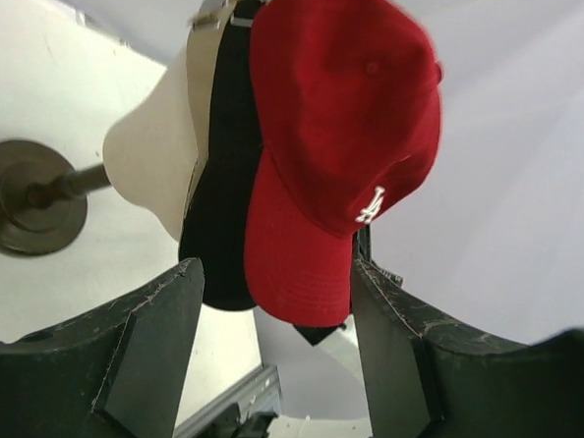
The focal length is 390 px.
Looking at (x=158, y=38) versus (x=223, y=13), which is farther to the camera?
(x=158, y=38)

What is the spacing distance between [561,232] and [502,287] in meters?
0.152

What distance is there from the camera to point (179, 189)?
32.7 centimetres

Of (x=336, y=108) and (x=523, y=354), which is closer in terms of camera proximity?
(x=523, y=354)

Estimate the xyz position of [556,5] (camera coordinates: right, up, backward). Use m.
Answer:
(0.503, 0.406, -0.735)

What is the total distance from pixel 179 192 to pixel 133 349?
25.8 centimetres

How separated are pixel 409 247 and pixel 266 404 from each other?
517 millimetres

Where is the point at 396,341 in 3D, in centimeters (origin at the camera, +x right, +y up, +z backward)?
(2.2, -2.6, -8.2)

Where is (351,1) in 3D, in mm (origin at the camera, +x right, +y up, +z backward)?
(37, 137, -243)

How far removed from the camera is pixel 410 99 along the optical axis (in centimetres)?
24.2

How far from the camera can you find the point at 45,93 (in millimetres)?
556

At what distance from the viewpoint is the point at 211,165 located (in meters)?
0.286

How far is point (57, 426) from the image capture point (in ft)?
0.202

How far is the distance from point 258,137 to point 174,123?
0.081 m

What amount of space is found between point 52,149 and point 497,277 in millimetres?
831

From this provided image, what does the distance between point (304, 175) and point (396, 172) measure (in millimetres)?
65

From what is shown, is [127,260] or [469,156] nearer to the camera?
[127,260]

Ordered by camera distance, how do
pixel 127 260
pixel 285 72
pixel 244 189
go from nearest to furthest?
pixel 285 72 → pixel 244 189 → pixel 127 260

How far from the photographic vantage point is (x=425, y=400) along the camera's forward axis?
65mm

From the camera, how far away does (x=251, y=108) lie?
271mm

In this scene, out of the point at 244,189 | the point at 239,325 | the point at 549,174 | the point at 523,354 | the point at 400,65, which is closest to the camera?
the point at 523,354

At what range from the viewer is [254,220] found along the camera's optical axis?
11.23 inches

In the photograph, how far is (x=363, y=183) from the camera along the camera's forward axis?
0.276 m
